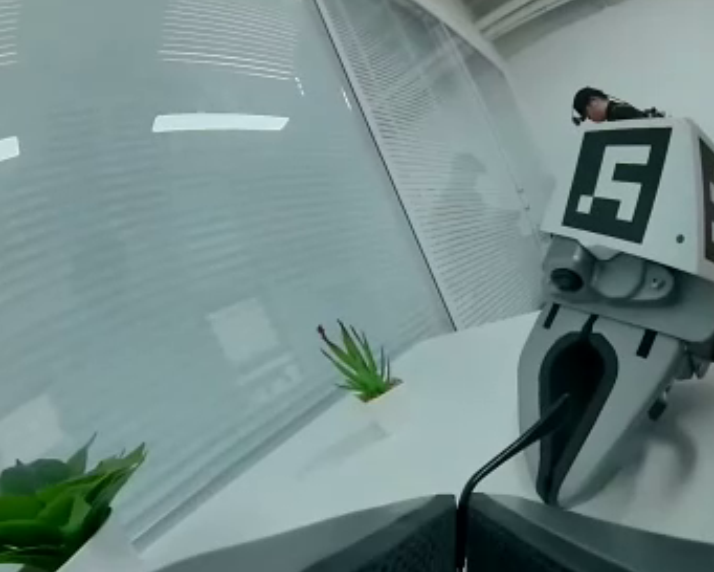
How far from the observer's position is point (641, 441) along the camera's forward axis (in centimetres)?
12.3

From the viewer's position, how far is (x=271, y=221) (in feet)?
2.016

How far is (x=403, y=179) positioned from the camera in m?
0.908

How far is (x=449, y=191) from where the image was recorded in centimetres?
105.9

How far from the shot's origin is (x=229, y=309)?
520 mm

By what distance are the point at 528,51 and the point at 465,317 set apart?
9.157 ft

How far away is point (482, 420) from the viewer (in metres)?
0.253

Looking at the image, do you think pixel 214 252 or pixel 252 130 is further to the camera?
pixel 252 130

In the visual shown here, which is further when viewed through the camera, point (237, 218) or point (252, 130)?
point (252, 130)

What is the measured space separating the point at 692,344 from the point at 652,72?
3164 mm

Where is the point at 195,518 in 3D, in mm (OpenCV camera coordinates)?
(-221, 270, 334)

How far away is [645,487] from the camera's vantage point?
95mm

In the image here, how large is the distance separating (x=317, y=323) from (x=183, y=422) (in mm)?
279

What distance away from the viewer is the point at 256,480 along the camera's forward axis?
0.367 meters

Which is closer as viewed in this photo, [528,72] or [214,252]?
[214,252]

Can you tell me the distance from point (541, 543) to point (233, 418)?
495 mm

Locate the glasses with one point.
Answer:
(505, 455)

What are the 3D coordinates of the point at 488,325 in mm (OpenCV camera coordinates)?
(250, 73, 566)
